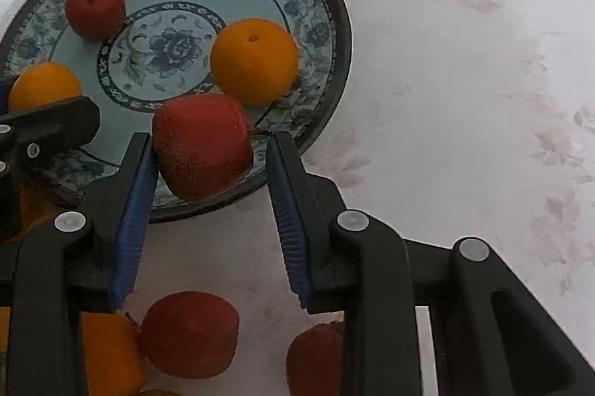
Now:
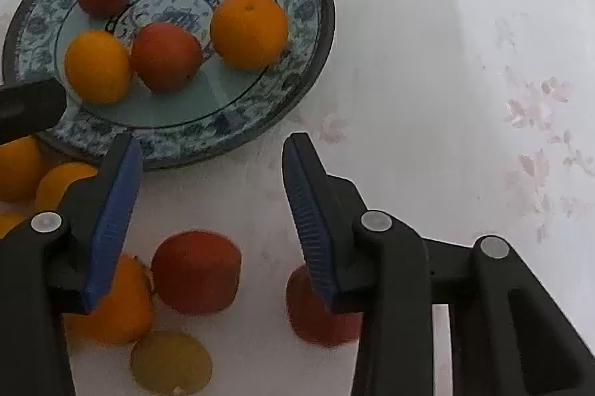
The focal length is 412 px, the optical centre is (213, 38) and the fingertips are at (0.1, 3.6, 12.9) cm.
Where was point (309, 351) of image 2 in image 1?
out of view
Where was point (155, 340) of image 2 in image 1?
out of view
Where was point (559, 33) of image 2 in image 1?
[591, 53]
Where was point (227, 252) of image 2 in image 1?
[225, 313]
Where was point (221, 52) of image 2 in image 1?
[222, 86]
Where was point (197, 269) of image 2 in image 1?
[192, 330]
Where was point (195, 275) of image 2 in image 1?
[189, 336]
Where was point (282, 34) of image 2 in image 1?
[291, 64]
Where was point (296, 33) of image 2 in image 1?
[308, 61]
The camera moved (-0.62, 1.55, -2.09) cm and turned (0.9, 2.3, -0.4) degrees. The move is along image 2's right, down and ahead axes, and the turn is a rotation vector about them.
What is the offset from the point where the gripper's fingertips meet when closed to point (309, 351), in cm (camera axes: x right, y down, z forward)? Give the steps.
Same point in image 1: out of view, so can't triangulate
Depth: about 11.3 cm
Right of the camera: about 3.4 cm
Down from the camera: about 11.2 cm
From the fingertips = (right, down, depth) - fingertips = (3.4, 11.2, 11.3) - (0.1, 3.6, 12.9) = (3.3, 7.6, -1.6) cm
If I closed now, would that point be between the fingertips? no
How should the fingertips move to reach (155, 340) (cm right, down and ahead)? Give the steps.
Same point in image 1: out of view, so can't triangulate
Depth: about 10.6 cm
Right of the camera: about -1.9 cm
Down from the camera: about 9.7 cm
From the fingertips = (right, down, depth) - fingertips = (-1.9, 9.7, 10.6) - (0.1, 3.6, 12.9) = (-2.0, 6.1, -2.3) cm
If I closed now, would that point be between the fingertips? no
